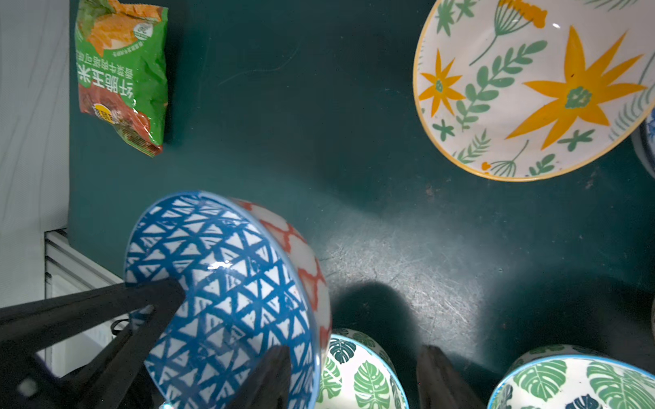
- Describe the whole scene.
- Several patterned bowls and dishes sit on or above a dark, scratched surface, with a green snack packet near the top left. A black gripper reaches in from the bottom, beside a tilted bowl with a blue-and-white patterned interior. Other dishes are decorated with yellow flowers and green leaves.
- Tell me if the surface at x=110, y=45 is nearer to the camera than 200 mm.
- no
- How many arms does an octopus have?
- An octopus has eight arms.
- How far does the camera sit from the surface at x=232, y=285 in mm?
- 170 mm
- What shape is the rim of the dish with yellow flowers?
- Its rim is round.
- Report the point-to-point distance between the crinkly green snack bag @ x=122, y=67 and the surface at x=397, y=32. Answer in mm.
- 284 mm
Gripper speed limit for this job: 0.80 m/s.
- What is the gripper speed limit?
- 0.80 m/s
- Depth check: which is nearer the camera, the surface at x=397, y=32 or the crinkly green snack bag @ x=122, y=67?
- the surface at x=397, y=32
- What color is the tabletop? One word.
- Green
